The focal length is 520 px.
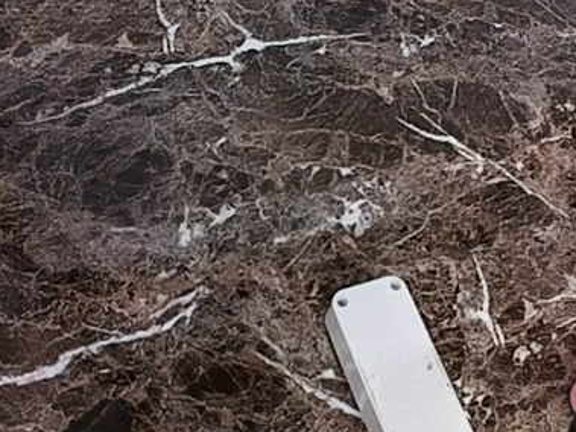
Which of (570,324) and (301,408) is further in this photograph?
(570,324)

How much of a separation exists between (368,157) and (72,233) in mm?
219

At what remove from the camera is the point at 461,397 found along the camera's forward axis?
0.327 metres

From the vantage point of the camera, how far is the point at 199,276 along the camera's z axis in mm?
332

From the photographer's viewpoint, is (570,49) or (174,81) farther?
(570,49)

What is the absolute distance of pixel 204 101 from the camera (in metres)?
0.380

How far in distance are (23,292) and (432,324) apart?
0.888 feet

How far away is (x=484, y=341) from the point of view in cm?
34.5

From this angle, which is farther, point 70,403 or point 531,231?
point 531,231

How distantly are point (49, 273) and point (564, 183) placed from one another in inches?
16.23

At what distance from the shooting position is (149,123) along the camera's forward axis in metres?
0.364

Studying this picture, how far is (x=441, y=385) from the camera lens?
28.9cm

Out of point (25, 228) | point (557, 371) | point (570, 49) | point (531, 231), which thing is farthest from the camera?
point (570, 49)

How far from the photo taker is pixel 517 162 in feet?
1.345

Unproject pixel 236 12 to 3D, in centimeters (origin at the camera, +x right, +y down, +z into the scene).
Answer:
(-4.6, -17.0, 41.8)

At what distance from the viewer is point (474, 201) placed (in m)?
0.388

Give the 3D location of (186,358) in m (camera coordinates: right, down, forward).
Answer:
(-0.063, 0.087, 0.310)

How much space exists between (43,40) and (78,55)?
0.037 m

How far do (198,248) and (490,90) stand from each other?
0.291 m

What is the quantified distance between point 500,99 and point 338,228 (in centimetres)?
20.6

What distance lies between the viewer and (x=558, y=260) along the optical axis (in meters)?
0.380

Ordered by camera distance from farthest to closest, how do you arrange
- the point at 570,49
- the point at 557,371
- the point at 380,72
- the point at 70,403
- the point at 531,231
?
1. the point at 570,49
2. the point at 380,72
3. the point at 531,231
4. the point at 557,371
5. the point at 70,403

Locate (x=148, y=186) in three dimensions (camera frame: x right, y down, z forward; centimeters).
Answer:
(-9.5, -1.9, 34.8)
